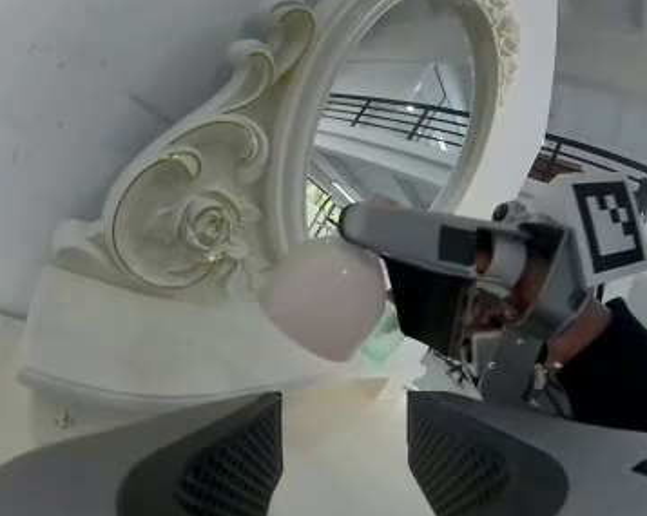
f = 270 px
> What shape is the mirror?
Oval or rounded
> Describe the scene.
An ornate white piece of furniture with carved scrolls and a rose stands against a pale wall, with a mirror set in it. A hand-held gripper device with a black-and-white square marker reaches in from the right, near a pale pink rounded object. Two dark gripper jaws are visible at the bottom of the view.
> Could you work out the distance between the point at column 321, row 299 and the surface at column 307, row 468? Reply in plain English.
distance from the point at column 321, row 299 to the surface at column 307, row 468 is roughly 277 millimeters
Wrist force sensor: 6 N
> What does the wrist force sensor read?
6 N
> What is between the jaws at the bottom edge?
The jaws at the bottom edge are open and hold nothing.
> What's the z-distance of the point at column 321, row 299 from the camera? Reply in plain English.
The camera sees the point at column 321, row 299 at a depth of 154 millimeters.
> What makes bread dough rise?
Yeast
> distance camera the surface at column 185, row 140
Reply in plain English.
The camera's distance to the surface at column 185, row 140 comes out to 221 millimeters.
